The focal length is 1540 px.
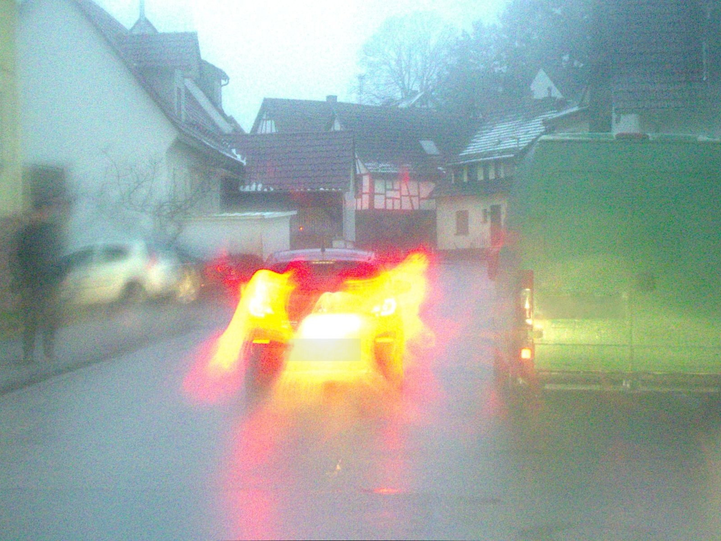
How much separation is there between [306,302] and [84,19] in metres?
34.0

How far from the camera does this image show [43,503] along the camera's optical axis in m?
9.03

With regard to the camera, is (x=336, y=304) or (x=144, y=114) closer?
(x=336, y=304)

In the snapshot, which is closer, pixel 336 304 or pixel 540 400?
pixel 540 400

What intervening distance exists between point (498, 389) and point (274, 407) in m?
2.70

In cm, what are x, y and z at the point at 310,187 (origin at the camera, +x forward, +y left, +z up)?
(5894, 190, 316)

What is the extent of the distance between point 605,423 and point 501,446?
1.81m

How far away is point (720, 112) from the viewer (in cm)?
3568

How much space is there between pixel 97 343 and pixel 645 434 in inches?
442

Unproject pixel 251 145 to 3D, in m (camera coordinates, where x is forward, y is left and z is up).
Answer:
(60.56, 4.29, 4.87)

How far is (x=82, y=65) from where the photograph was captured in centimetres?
4692

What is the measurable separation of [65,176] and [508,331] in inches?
1067

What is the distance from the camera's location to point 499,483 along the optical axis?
989 cm

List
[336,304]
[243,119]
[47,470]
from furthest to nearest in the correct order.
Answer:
[243,119] → [336,304] → [47,470]

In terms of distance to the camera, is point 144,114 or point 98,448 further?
point 144,114

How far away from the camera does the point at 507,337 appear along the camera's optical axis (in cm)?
1289

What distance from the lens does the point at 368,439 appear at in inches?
477

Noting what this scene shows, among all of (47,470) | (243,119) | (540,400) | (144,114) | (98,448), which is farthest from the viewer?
(243,119)

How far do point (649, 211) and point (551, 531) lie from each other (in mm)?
5100

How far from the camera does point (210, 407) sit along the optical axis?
1428 centimetres

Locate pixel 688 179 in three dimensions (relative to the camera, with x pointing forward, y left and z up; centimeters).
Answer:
(1295, -274, 76)

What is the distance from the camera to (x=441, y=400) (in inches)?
580

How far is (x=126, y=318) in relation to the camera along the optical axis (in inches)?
1149
